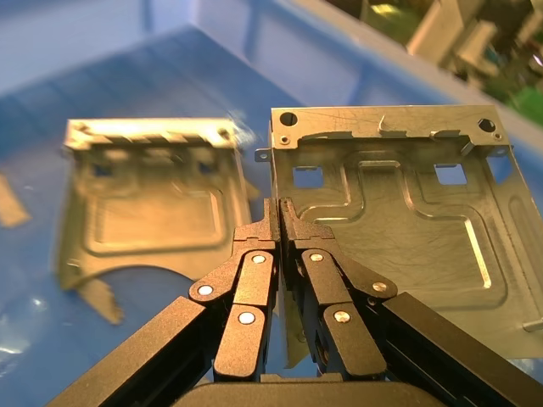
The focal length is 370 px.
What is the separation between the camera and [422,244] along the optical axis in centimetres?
17.9

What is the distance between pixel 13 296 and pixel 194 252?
11.3cm

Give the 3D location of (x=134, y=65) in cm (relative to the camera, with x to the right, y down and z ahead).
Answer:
(-13.8, -13.8, 36.7)

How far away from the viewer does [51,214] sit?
0.256 meters

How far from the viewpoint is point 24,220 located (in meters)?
0.249

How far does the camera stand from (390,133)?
19.5 centimetres

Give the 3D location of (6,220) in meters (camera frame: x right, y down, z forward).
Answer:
(-0.183, 0.012, 0.246)

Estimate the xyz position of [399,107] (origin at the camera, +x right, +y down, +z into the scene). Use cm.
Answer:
(6.8, -5.2, 20.1)

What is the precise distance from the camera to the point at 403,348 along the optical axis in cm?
9.1

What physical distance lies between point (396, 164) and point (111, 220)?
0.630ft

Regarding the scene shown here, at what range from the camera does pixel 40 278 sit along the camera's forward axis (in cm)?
22.9

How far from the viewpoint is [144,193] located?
0.898 ft

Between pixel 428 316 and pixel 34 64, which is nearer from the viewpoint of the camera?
pixel 428 316

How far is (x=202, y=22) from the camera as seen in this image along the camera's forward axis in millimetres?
418

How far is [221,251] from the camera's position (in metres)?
0.260

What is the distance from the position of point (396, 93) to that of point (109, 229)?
9.70 inches

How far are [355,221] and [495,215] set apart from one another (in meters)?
0.070

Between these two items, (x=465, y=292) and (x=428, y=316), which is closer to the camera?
(x=428, y=316)

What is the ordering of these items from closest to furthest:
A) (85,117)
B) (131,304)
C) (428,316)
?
(428,316) → (131,304) → (85,117)

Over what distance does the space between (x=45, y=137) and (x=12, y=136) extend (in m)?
0.025

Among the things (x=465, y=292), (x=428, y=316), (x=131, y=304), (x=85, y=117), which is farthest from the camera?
(x=85, y=117)

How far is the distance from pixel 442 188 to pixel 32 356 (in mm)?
242
